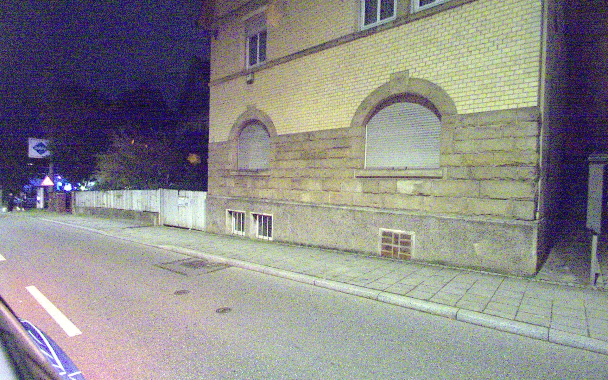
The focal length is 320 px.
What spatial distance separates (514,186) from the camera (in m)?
5.14

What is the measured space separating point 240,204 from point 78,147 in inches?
1211

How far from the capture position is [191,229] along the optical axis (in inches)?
465

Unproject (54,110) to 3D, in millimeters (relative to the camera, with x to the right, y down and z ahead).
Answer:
(-20806, -6440, 26823)

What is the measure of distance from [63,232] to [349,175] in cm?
1211

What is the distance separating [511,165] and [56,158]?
115 ft

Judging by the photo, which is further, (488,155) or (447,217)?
(447,217)

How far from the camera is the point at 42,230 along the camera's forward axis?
1378 centimetres

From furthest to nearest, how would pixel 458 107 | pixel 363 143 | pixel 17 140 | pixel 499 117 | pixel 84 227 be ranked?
pixel 17 140, pixel 84 227, pixel 363 143, pixel 458 107, pixel 499 117

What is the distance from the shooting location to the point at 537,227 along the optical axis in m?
4.86

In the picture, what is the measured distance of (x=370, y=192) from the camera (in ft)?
22.3

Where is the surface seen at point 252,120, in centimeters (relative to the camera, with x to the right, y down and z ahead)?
(-142, -205, 966)

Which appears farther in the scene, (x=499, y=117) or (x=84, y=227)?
(x=84, y=227)

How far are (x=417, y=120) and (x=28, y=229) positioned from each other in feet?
55.9

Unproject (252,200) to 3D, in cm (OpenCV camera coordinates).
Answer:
(-137, 34, 930)

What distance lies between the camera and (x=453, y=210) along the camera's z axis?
5681mm

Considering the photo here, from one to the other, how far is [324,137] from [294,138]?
98 cm

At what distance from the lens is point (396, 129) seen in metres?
6.67

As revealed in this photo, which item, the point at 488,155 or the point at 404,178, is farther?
the point at 404,178

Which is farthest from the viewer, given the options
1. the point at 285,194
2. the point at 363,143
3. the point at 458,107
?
the point at 285,194

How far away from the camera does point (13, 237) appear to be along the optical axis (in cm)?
1146

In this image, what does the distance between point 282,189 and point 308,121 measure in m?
1.91

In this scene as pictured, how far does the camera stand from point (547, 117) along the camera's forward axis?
512cm
